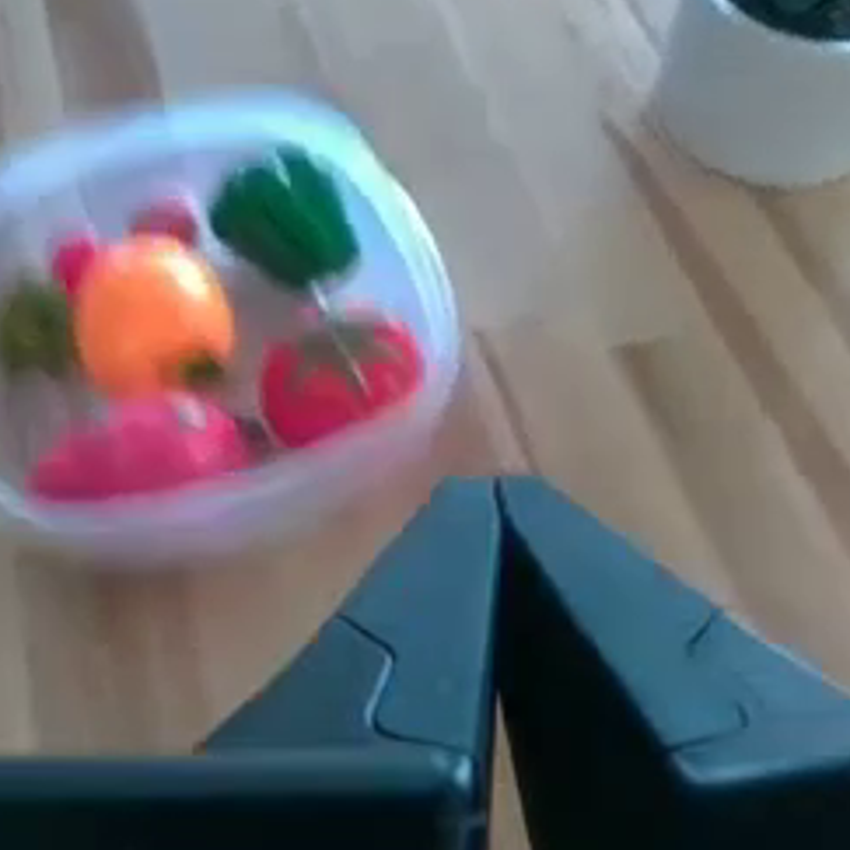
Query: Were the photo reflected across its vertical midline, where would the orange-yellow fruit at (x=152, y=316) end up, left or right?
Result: Right.
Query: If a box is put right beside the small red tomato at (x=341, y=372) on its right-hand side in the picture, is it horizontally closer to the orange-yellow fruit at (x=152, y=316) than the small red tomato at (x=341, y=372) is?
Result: No.
